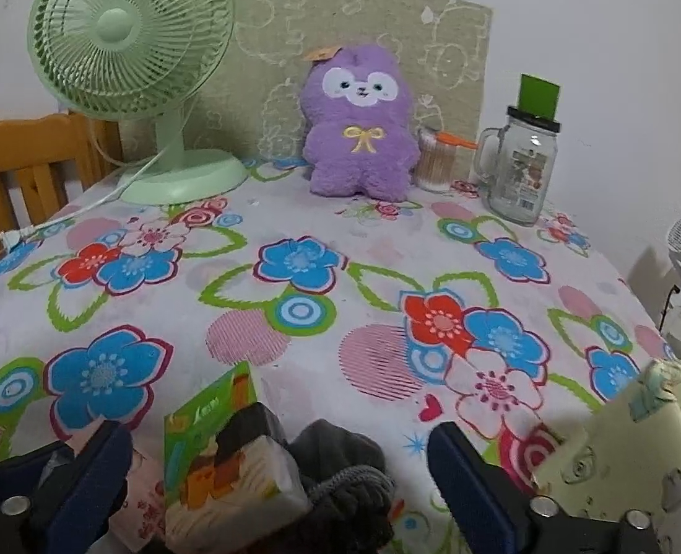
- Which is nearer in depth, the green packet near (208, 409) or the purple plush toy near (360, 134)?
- The green packet
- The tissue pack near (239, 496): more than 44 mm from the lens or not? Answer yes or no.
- Yes
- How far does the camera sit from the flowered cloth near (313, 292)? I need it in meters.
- About 0.280 m
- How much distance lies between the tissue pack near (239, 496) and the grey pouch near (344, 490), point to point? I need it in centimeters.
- About 4.0 cm
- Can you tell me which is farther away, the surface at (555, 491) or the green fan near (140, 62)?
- The green fan near (140, 62)
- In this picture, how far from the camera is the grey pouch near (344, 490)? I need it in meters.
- About 0.122 m
